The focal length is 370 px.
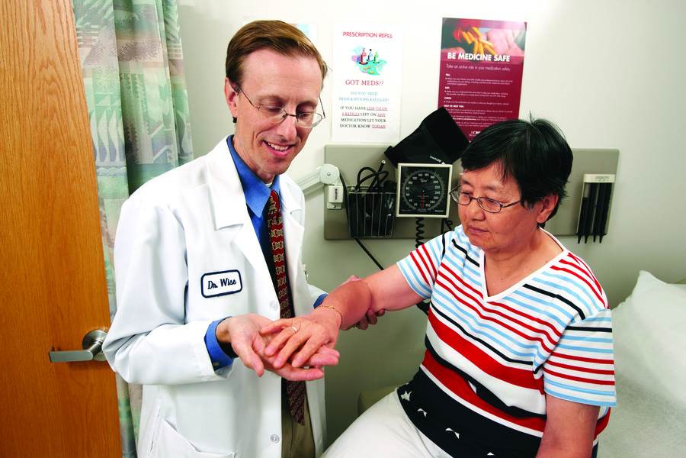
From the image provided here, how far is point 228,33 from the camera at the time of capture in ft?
4.36

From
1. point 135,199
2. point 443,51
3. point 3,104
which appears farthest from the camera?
point 443,51

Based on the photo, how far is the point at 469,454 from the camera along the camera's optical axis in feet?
2.98

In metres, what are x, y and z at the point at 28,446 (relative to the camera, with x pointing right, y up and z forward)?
(-0.98, -0.68, 1.15)

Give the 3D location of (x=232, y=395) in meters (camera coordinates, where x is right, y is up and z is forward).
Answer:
(-0.27, -0.40, 0.89)

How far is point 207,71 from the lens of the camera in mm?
1351

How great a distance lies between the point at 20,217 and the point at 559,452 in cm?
148

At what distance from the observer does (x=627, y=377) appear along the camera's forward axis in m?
1.20

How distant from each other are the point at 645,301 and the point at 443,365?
898 millimetres

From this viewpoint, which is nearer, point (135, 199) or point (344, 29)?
point (135, 199)

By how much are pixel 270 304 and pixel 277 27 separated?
668 millimetres

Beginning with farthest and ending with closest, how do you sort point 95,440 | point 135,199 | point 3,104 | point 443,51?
point 443,51 → point 95,440 → point 3,104 → point 135,199

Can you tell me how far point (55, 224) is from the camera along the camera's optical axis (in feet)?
3.43

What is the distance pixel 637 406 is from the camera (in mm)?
1143

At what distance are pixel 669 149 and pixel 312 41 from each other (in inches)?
63.3

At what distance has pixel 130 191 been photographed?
119 centimetres

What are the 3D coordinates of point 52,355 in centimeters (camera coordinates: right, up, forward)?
(-85, -37, 108)

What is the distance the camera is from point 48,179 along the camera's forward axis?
40.2 inches

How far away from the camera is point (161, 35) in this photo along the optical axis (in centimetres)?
113

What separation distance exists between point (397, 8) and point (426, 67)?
234 mm

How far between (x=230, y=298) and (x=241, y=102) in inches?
18.7

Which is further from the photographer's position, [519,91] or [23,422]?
[519,91]

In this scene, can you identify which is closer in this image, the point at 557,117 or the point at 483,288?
the point at 483,288
